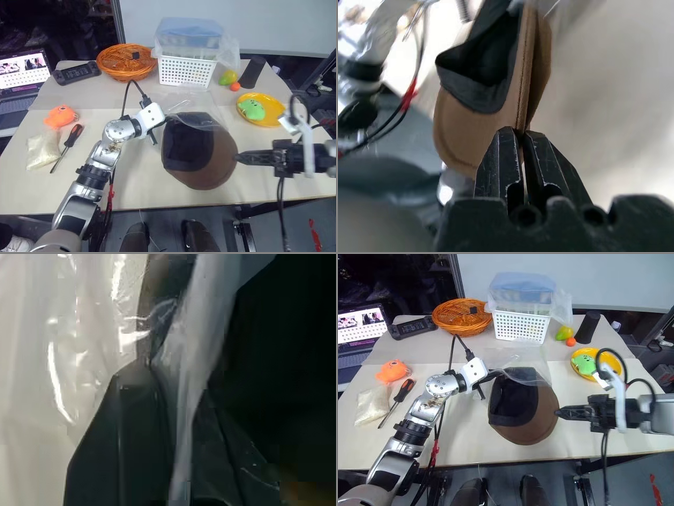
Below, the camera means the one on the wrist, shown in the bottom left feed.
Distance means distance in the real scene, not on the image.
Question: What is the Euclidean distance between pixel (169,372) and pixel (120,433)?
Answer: 17 mm

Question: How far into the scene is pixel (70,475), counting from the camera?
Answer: 66 mm

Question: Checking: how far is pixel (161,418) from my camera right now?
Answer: 75 mm

